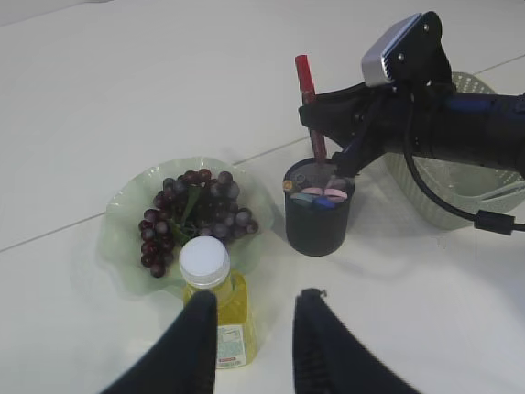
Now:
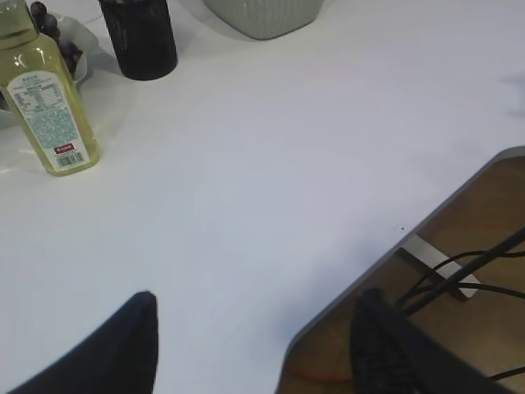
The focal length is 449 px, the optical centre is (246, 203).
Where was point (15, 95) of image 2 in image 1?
hidden
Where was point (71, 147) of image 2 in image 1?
[233, 359]
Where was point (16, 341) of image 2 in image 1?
out of view
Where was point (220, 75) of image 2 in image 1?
[388, 271]
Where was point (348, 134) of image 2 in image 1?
out of view
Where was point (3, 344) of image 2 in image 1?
out of view
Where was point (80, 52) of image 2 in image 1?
[255, 224]
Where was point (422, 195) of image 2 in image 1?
out of view
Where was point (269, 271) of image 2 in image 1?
out of view
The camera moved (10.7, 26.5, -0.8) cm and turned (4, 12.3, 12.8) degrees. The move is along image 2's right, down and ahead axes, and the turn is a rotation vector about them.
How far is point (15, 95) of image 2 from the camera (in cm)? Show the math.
Match in image 1: hidden, so can't triangulate
Depth ≈ 40.6 cm
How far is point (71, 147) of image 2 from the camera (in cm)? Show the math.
Match in image 1: (233, 359)
Lens distortion: small
With the camera's turn undone = (233, 359) rotated by (-4, -12.3, -12.8) degrees = (174, 409)
Parallax in y = 409 - 147 = 262 px
Pixels from centre = 409 - 203 = 206 px
Depth = (focal length · move down - pixels from centre · move ahead) / parallax = (449 · 26.5 - 206 · (-0.8)) / 262 = (11898.5 - (-164.8)) / 262 = 12063.3 / 262 = 46.0 cm
